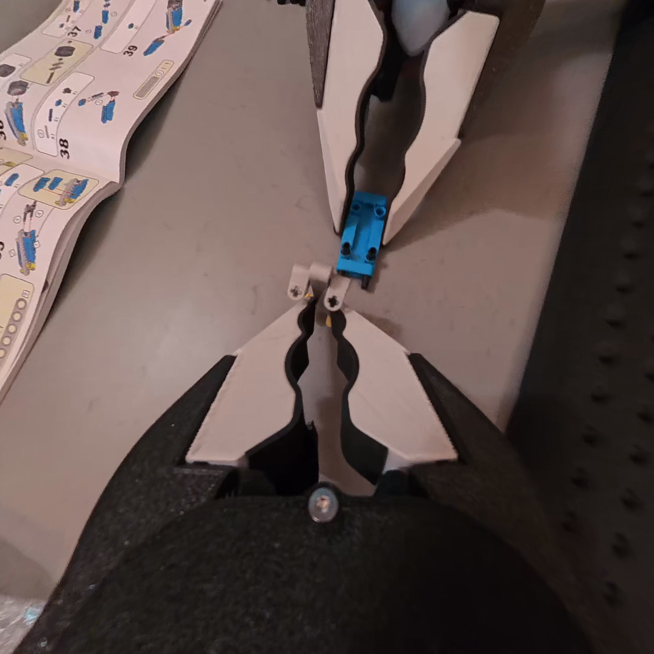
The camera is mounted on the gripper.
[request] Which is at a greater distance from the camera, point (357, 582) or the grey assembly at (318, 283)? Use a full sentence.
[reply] For point (357, 582) versus the grey assembly at (318, 283), the deeper object is the grey assembly at (318, 283).
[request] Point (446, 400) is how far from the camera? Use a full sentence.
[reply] The camera is separated from point (446, 400) by 3.1 inches.
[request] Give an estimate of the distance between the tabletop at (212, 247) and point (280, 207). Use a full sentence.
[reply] The estimated distance from point (280, 207) to the tabletop at (212, 247) is 2.1 inches.
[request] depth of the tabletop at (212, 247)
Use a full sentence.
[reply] From where the picture was taken, the tabletop at (212, 247) is about 7.3 inches away.
